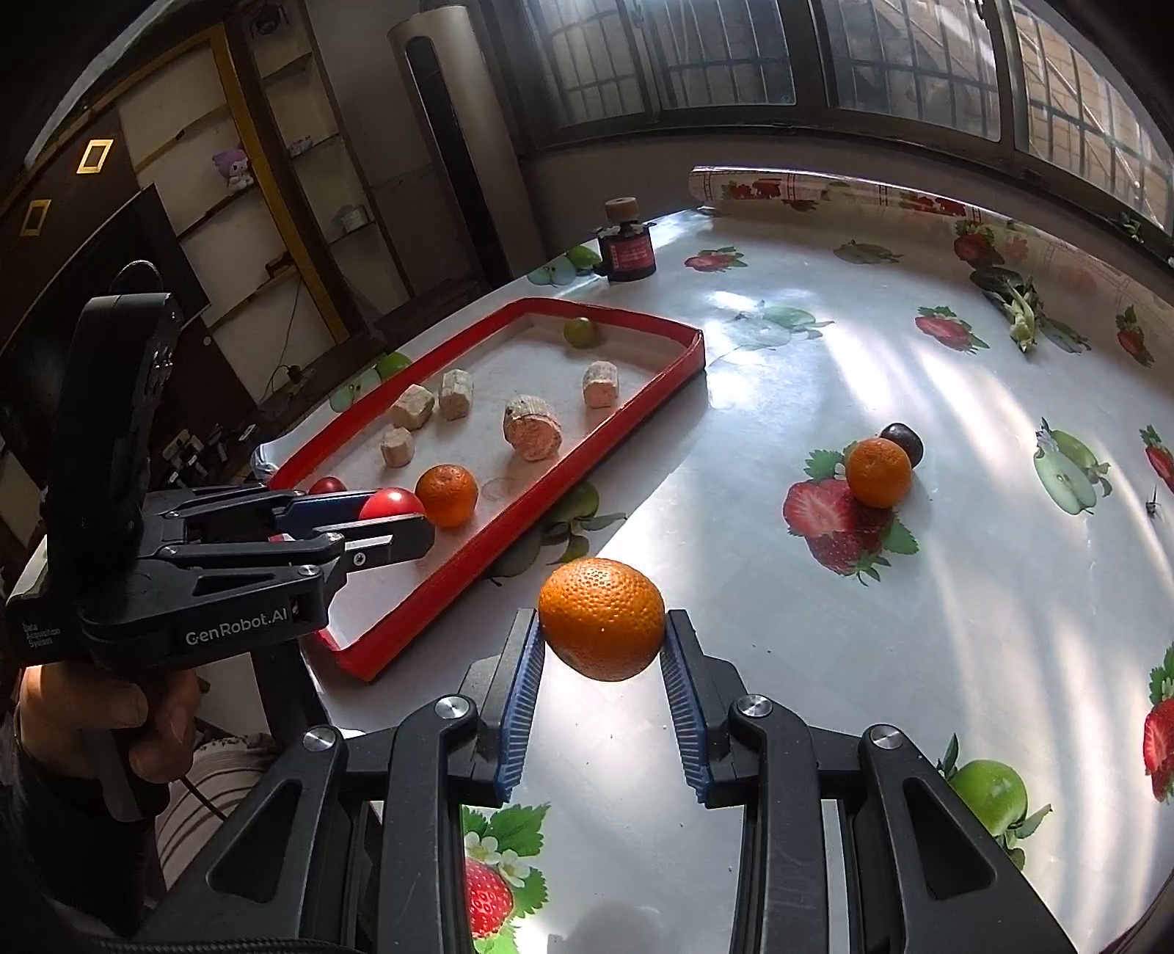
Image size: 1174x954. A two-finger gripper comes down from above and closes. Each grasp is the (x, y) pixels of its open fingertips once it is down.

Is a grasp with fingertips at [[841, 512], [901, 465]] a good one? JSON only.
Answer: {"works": true}

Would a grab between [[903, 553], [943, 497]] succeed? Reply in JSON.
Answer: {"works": false, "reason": "misses"}

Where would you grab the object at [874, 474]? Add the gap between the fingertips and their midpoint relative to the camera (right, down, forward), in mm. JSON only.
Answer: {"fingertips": [[839, 530], [919, 467]], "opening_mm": 71, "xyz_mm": [146, -5, 199]}

